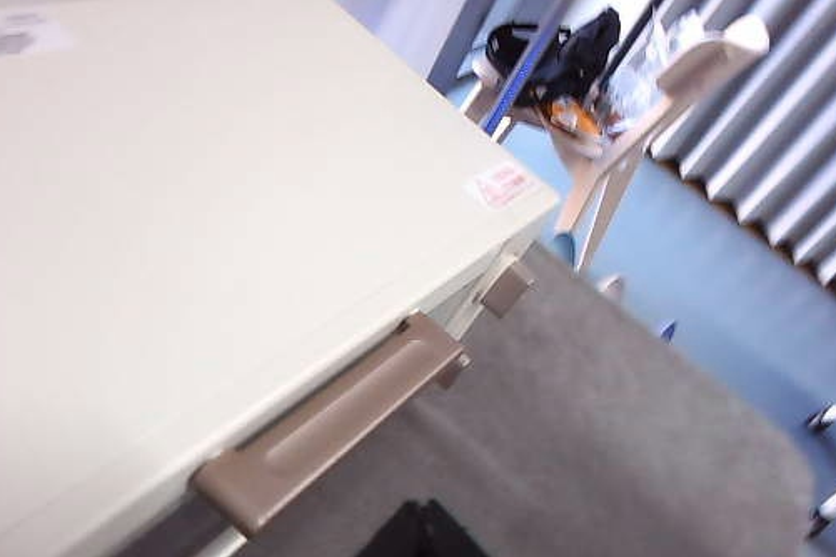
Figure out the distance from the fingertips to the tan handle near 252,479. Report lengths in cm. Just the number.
13.1
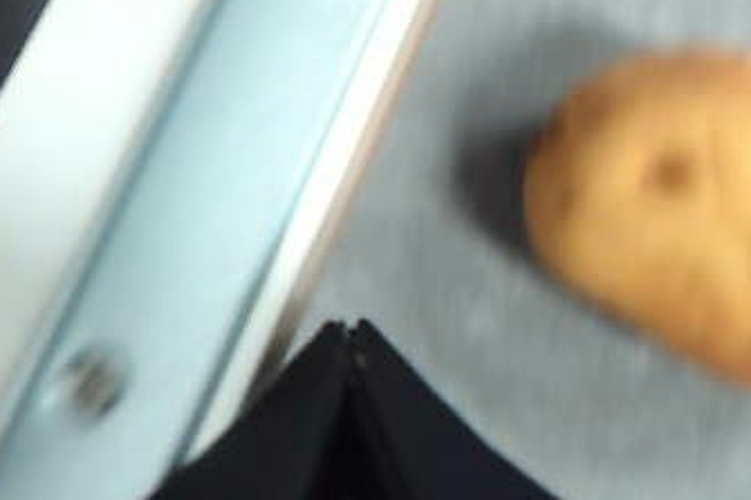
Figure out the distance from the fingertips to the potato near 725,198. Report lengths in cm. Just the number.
9.8
